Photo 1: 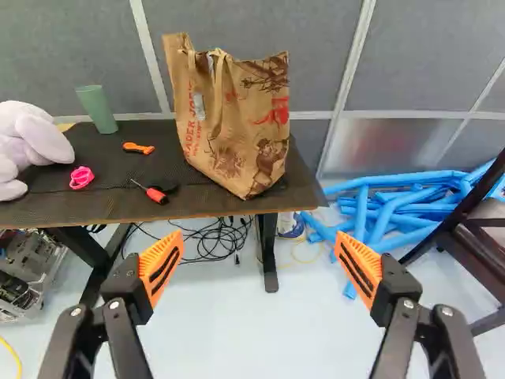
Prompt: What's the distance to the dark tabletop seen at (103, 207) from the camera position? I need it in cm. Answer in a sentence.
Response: The distance from the camera to the dark tabletop seen at (103, 207) is 48.2 cm.

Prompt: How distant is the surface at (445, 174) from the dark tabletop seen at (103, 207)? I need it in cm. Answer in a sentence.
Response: In the real scene, the dark tabletop seen at (103, 207) and the surface at (445, 174) are separated by 188.8 cm, point to point.

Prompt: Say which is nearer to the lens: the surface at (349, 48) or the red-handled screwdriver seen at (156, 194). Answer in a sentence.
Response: Depth-wise, of the surface at (349, 48) and the red-handled screwdriver seen at (156, 194), the nearer is the red-handled screwdriver seen at (156, 194).

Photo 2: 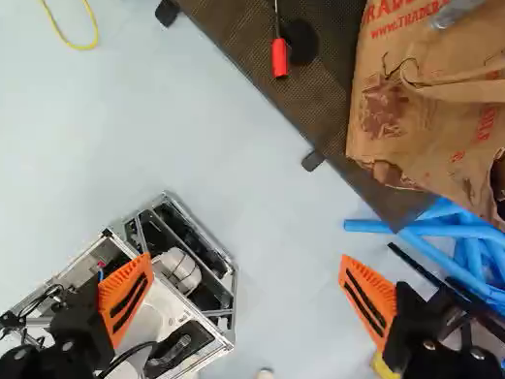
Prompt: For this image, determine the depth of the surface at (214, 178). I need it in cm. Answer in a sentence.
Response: Along the camera's viewing axis, the surface at (214, 178) is 115.8 cm out.

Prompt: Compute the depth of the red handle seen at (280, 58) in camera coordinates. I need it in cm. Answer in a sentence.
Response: The red handle seen at (280, 58) sits 45.3 cm from the camera.

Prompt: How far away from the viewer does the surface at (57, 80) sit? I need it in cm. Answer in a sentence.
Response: From the viewpoint of this photo, the surface at (57, 80) is 103.9 cm away.

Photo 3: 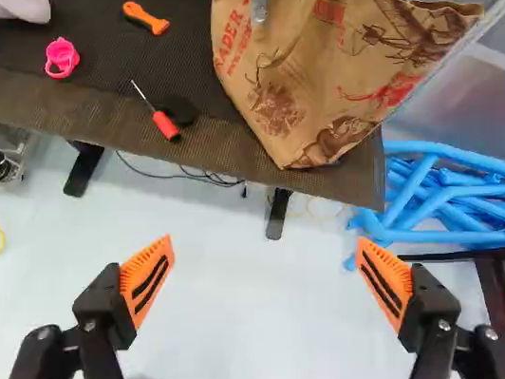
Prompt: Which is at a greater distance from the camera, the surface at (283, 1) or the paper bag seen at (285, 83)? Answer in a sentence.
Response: Out of the surface at (283, 1) and the paper bag seen at (285, 83), the one further from the camera is the paper bag seen at (285, 83).

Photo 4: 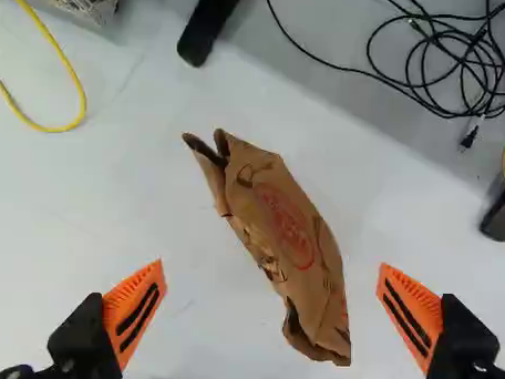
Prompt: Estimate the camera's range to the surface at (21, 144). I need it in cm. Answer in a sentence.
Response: In this image, the depth of the surface at (21, 144) is roughly 72.3 cm.

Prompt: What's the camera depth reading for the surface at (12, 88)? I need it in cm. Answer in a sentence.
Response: Relative to the camera, the surface at (12, 88) sits at a depth of 73.5 cm.

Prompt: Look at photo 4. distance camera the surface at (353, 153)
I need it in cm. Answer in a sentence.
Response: The surface at (353, 153) sits 66.3 cm from the camera.

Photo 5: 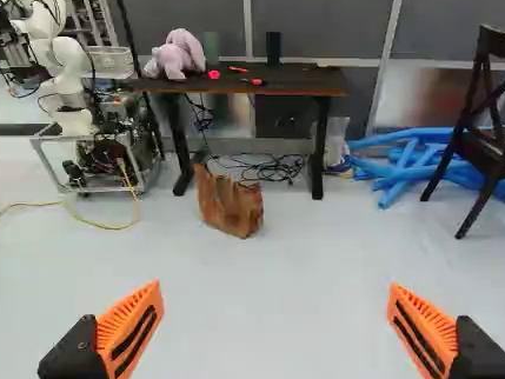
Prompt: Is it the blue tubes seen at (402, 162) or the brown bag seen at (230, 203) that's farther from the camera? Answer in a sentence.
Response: Between the blue tubes seen at (402, 162) and the brown bag seen at (230, 203), the more distant from the lens is the blue tubes.

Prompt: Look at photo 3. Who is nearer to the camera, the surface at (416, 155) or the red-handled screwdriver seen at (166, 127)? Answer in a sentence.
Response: Out of the surface at (416, 155) and the red-handled screwdriver seen at (166, 127), closest to the camera is the red-handled screwdriver seen at (166, 127).

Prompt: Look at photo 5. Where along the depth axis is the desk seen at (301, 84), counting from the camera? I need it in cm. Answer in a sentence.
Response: The estimated depth of the desk seen at (301, 84) from the camera is 145.7 cm.

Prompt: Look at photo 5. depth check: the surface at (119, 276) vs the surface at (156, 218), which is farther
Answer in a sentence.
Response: Comparing how far the surface at (119, 276) and the surface at (156, 218) are from the camera, the farther is the surface at (156, 218).

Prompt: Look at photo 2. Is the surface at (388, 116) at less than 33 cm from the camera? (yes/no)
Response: no

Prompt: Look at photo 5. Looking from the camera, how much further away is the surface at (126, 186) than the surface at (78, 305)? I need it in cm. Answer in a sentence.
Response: The depth of the surface at (126, 186) exceeds that of the surface at (78, 305) by 60.2 cm.

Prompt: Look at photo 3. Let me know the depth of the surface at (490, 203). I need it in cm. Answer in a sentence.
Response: The camera sees the surface at (490, 203) at a depth of 107.4 cm.

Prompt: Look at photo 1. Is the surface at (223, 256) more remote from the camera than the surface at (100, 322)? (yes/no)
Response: yes

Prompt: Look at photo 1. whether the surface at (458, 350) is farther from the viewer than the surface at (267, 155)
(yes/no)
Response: no

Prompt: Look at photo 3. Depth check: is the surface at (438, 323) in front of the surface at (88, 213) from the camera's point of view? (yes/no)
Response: yes

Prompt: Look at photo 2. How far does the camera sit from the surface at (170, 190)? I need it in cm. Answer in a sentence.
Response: Relative to the camera, the surface at (170, 190) sits at a depth of 116.2 cm.

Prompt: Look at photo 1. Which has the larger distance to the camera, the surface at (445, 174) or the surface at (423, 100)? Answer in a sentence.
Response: For the surface at (445, 174) versus the surface at (423, 100), the deeper object is the surface at (445, 174).

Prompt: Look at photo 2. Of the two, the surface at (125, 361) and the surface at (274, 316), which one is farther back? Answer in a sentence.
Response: When the surface at (125, 361) and the surface at (274, 316) are compared by camera distance, the farther is the surface at (274, 316).

